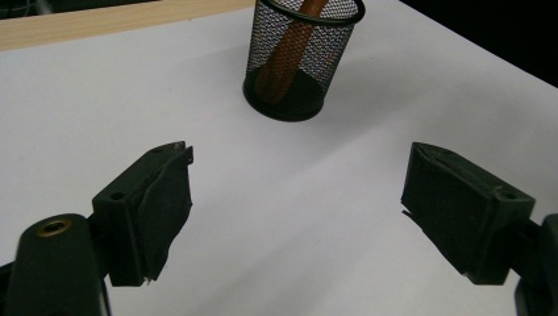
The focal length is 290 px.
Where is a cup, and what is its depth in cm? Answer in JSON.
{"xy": [332, 55], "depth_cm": 22.6}
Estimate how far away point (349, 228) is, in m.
0.210
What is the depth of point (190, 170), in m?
0.215
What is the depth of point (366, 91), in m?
0.323
